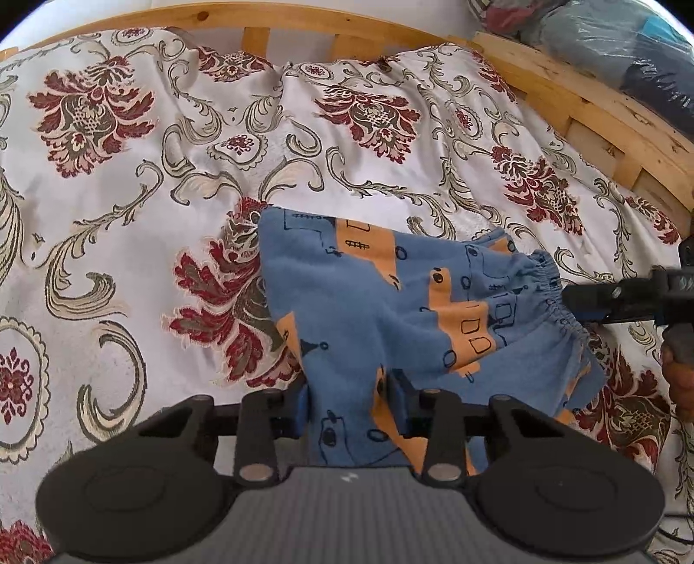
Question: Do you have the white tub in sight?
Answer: no

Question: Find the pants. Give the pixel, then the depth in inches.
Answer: (390, 313), 6.7 in

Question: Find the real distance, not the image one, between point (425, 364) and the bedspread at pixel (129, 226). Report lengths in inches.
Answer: 9.3

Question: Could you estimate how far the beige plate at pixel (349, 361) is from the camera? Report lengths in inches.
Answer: not in the image

